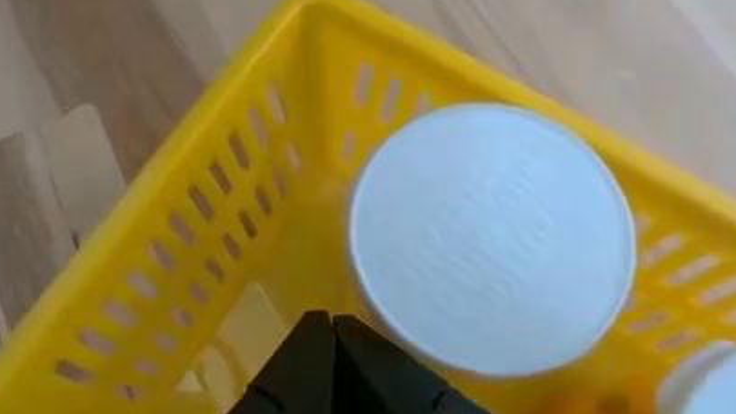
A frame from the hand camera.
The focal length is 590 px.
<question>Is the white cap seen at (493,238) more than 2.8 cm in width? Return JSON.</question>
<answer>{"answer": true}</answer>
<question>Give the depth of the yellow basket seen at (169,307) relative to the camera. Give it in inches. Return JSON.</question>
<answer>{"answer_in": 5.1}</answer>
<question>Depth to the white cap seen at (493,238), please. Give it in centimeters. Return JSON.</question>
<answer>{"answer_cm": 8.7}</answer>
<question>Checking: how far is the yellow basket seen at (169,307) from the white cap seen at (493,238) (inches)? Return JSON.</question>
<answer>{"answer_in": 2.8}</answer>
